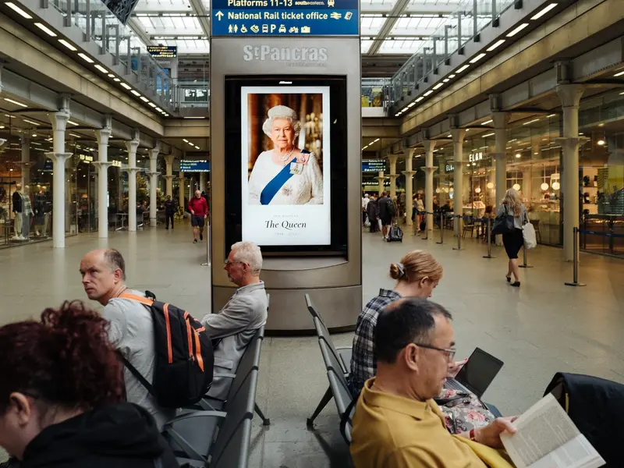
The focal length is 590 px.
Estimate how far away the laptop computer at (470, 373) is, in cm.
318.2
